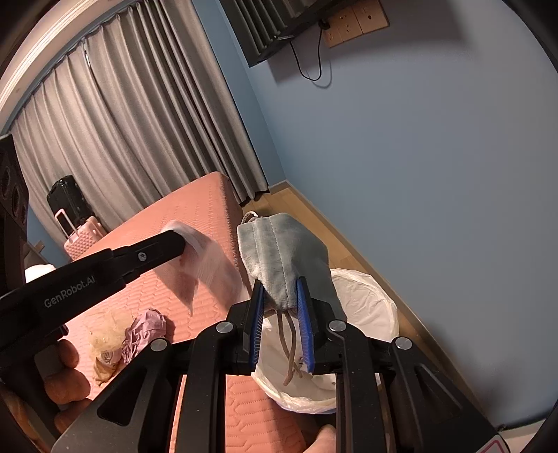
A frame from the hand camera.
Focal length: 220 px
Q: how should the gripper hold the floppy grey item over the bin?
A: pinch firmly, keep clear of the rim
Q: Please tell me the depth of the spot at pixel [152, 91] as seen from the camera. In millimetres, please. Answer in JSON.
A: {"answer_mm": 1155}
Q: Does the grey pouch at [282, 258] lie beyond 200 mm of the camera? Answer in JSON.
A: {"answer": false}
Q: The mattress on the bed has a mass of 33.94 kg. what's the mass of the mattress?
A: 33.94 kg
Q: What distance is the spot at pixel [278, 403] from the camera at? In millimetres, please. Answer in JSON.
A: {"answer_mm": 241}
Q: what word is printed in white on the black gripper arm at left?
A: GenRobotAI
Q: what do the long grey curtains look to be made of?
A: woven fabric
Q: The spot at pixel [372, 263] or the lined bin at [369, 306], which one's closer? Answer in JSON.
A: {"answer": "lined bin at [369, 306]"}
